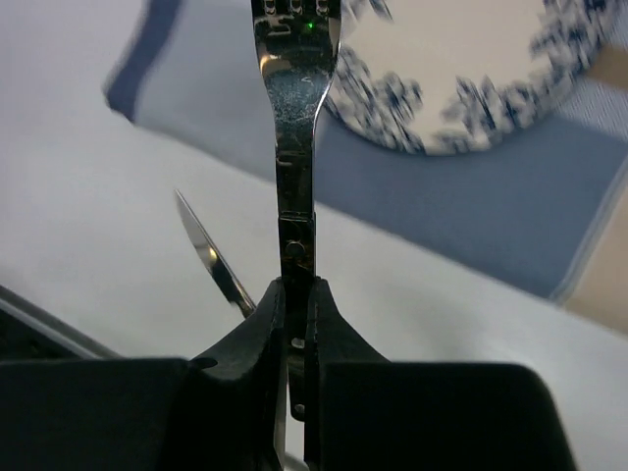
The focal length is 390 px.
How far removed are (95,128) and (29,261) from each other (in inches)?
6.02

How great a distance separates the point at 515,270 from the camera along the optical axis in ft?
0.926

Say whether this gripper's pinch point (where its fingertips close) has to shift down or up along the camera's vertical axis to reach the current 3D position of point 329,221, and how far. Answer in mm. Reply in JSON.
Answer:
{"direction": "up", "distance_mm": 33}

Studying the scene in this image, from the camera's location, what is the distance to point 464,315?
294 millimetres

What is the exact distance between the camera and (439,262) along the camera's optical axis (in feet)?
0.971

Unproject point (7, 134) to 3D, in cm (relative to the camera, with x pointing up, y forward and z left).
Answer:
(10.2, 37.7, 30.4)

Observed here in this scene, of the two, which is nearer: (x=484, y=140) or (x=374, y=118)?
(x=484, y=140)

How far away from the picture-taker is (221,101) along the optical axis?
1.062 feet

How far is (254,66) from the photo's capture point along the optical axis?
12.38 inches

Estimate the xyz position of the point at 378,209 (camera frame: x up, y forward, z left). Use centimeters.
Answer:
(2.2, 30.2, -4.8)

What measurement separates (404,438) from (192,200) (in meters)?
0.333

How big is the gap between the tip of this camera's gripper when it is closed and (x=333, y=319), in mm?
47

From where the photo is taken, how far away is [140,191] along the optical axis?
349mm

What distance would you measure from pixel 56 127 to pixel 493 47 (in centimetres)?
38.4

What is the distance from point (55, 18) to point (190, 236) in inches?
9.51

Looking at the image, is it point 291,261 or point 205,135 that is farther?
point 205,135

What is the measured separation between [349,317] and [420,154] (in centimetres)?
13.9

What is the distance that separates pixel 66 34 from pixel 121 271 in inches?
8.82

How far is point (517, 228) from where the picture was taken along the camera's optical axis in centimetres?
27.9

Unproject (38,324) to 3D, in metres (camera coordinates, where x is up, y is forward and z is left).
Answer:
(-0.085, 0.380, 0.275)

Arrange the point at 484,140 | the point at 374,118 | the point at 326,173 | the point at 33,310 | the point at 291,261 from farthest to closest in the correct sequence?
the point at 33,310
the point at 326,173
the point at 374,118
the point at 484,140
the point at 291,261

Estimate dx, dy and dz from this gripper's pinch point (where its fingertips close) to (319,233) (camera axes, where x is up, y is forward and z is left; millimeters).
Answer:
(24, 166, -8)

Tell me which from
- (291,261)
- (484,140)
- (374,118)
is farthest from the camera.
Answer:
(374,118)

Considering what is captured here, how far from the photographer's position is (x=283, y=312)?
0.111m

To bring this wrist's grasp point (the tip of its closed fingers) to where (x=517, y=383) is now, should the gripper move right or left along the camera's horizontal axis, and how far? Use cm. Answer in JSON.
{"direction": "right", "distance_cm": 2.2}

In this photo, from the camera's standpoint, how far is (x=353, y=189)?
305mm

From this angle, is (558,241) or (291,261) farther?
(558,241)
